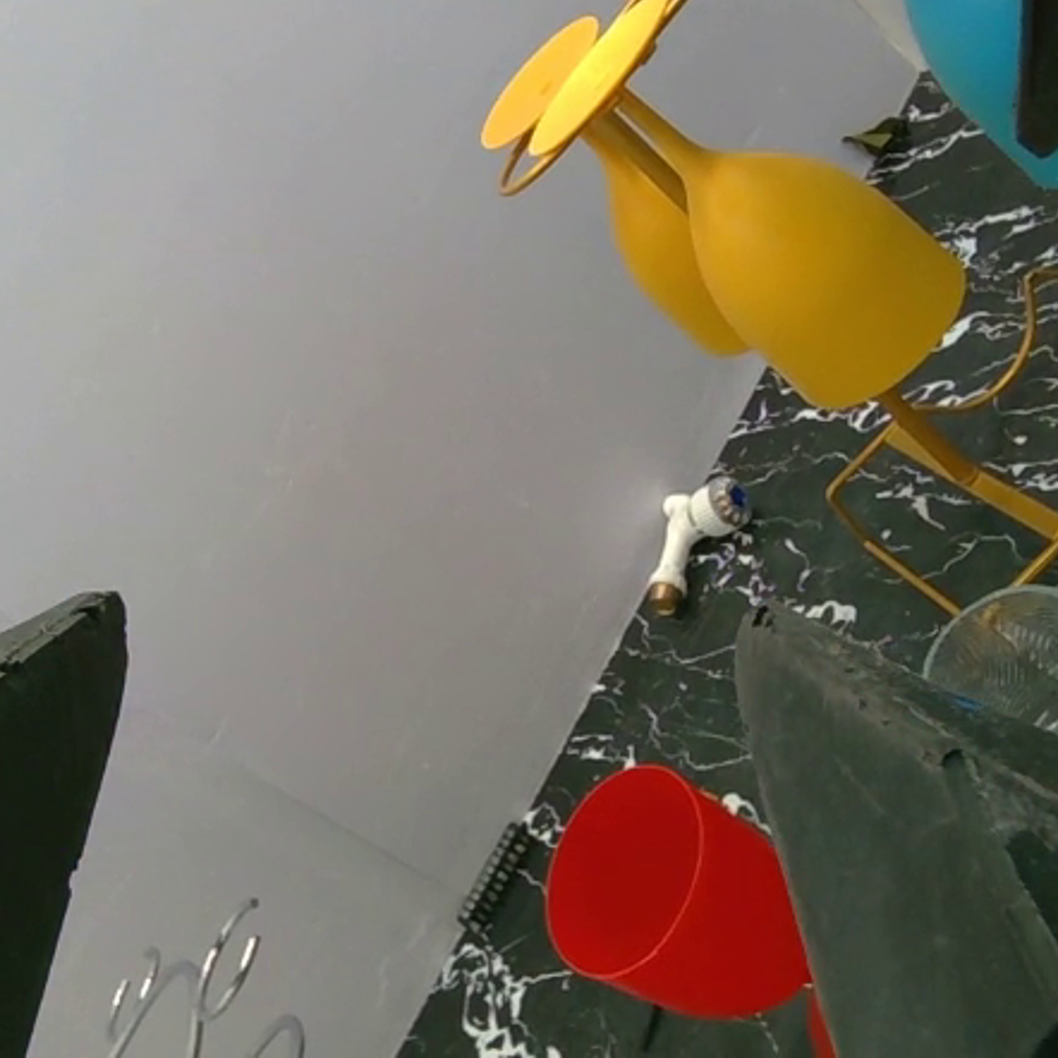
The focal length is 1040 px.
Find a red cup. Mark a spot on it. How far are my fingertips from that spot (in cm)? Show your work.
Where the fingertips would meet: at (426, 617), depth ~ 14.9 cm
Red cup: at (676, 956), depth ~ 36.3 cm
Ahead = object depth - fingertip depth = 36.3 - 14.9 = 21.4 cm
Right of the fingertips ~ 8.5 cm
Down from the fingertips ~ 14.6 cm
Total distance = sqrt(ahead**2 + right**2 + down**2) = sqrt(21.4**2 + 8.5**2 + 14.6**2) = 27.3 cm
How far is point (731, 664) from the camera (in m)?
0.664
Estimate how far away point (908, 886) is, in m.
0.096
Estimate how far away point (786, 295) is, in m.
0.404
